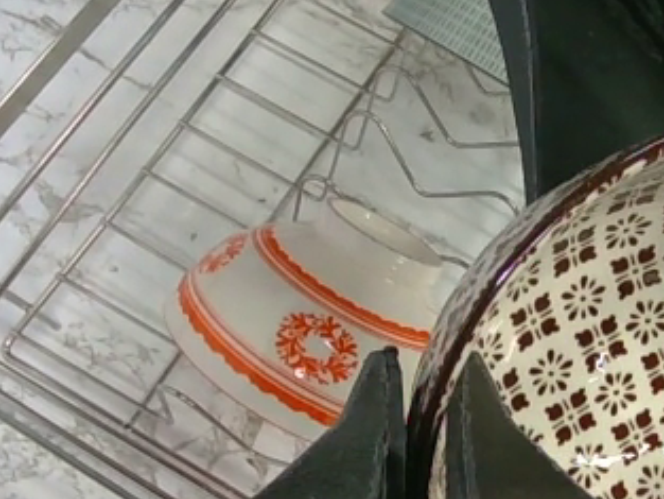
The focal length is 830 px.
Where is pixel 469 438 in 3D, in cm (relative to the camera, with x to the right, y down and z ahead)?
(1.7, 2.3, 9.9)

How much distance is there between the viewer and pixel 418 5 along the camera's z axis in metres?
0.323

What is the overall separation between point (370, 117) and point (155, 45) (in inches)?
4.60

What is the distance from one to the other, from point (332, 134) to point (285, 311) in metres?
0.178

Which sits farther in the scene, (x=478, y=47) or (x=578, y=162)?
(x=478, y=47)

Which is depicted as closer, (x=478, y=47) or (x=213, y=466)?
(x=478, y=47)

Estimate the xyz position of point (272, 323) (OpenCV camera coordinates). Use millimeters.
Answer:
(-18, 23, 266)

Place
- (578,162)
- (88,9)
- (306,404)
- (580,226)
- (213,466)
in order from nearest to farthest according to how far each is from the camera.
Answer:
(580,226), (578,162), (306,404), (88,9), (213,466)

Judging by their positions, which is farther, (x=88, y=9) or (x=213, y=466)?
(x=213, y=466)

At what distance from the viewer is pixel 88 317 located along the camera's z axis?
0.398 meters

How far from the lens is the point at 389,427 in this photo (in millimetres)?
106

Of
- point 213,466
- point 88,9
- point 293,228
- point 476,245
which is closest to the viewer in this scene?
point 293,228

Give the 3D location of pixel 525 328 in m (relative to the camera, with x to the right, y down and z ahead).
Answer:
(0.036, 0.015, 0.153)

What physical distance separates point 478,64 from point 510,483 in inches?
9.56

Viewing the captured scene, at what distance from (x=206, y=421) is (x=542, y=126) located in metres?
0.255

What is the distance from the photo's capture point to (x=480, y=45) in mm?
307

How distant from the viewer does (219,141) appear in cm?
42.8

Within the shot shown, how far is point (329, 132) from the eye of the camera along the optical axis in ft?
1.406

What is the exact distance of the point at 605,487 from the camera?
0.165 metres

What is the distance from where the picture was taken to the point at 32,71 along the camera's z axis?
1.017ft

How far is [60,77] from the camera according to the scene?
43.7 centimetres

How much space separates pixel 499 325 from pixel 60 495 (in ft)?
0.928

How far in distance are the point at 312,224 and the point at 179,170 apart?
152 millimetres
